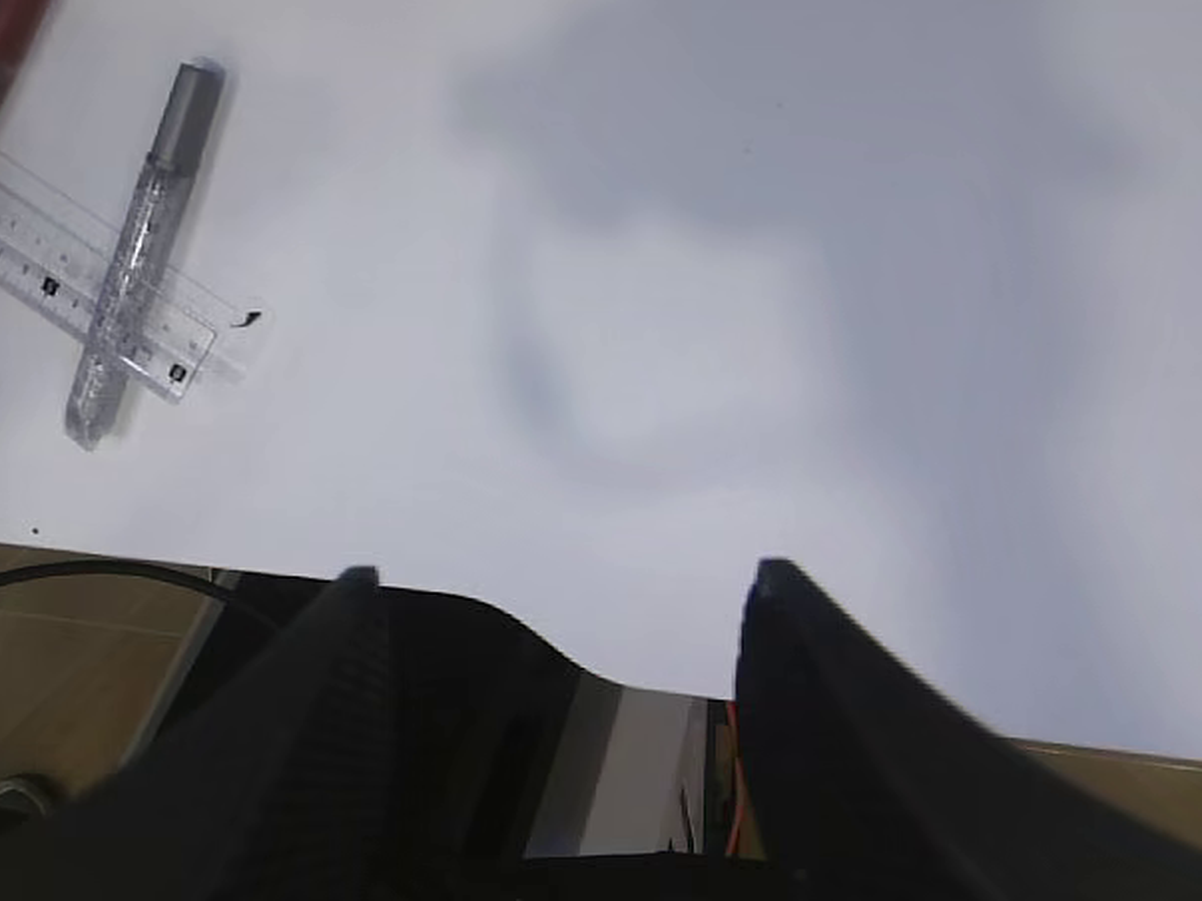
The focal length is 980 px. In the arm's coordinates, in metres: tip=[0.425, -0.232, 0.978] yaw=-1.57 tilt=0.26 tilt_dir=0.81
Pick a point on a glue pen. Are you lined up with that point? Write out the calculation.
Glue pen: pixel (168, 174)
Going straight down, the gripper lands at: (664, 320)
Error right in the picture: about -0.154 m
Error up in the picture: about 0.042 m
Picture right, in the arm's axes = (cos(yaw), sin(yaw)) = (cos(-1.57), sin(-1.57)) = (0.001, -1.000)
Picture up, in the arm's axes = (-sin(yaw), cos(yaw)) = (1.000, 0.001)
Move = error right * picture right + error up * picture up = -0.154 * (0.001, -1.000) + 0.042 * (1.000, 0.001) = (0.042, 0.154) m
Goal = tip + move = (0.425, -0.232) + (0.042, 0.154) = (0.467, -0.078) m
Length of the move = sqrt(0.042^2 + 0.154^2) = 0.160 m
Lined up (within 0.02 m)? 0.160 >= 0.02, so no
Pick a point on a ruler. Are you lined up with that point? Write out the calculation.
Ruler: pixel (30, 252)
Going straight down, the gripper lands at: (664, 320)
Error right in the picture: about -0.206 m
Error up in the picture: about 0.017 m
Picture right, in the arm's axes = (cos(yaw), sin(yaw)) = (cos(-1.57), sin(-1.57)) = (0.001, -1.000)
Picture up, in the arm's axes = (-sin(yaw), cos(yaw)) = (1.000, 0.001)
Move = error right * picture right + error up * picture up = -0.206 * (0.001, -1.000) + 0.017 * (1.000, 0.001) = (0.017, 0.206) m
Goal = tip + move = (0.425, -0.232) + (0.017, 0.206) = (0.442, -0.026) m
Length of the move = sqrt(0.017^2 + 0.206^2) = 0.207 m
Lined up (within 0.02 m)? 0.207 >= 0.02, so no
